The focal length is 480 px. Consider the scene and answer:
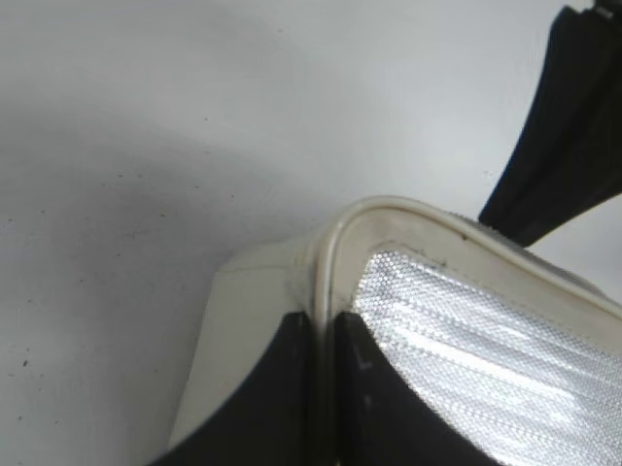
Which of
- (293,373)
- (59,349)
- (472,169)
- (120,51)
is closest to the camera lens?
(293,373)

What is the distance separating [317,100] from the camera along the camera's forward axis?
0.30 m

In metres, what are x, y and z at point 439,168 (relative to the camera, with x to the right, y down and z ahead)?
(0.085, -0.032, 0.315)

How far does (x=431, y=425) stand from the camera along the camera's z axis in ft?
0.24

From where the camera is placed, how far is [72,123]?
0.25 metres

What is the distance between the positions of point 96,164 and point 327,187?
0.13 meters

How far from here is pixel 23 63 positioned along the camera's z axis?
0.824 ft

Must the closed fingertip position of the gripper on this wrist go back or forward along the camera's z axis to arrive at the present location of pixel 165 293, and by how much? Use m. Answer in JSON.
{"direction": "forward", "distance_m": 0.131}

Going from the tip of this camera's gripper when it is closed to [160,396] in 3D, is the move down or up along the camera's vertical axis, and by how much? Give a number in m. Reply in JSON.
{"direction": "down", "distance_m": 0.055}

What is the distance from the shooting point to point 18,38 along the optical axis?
0.830 ft

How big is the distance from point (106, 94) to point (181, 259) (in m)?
0.10

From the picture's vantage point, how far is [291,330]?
0.345ft

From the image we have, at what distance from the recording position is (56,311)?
23.5 centimetres

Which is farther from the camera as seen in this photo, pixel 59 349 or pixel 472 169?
pixel 472 169

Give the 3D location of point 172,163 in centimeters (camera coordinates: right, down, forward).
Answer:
(-7.6, -3.0, 26.4)

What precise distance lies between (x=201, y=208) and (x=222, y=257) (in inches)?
1.17

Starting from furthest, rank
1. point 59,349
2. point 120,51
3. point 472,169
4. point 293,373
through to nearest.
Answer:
point 472,169 > point 120,51 > point 59,349 > point 293,373

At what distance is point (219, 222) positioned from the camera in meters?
0.27

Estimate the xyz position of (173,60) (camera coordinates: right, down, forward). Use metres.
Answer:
(-0.079, -0.090, 0.275)

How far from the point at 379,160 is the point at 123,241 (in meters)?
0.16

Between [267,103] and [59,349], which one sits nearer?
[59,349]

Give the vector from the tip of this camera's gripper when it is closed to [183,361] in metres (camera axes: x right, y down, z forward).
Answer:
(-0.068, 0.039, 0.127)

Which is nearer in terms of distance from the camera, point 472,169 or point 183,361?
point 183,361

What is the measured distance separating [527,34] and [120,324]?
13.38 inches

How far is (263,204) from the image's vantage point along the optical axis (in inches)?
10.82

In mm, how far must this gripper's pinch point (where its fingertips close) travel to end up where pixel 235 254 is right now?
152

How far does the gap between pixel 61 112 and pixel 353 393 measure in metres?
0.23
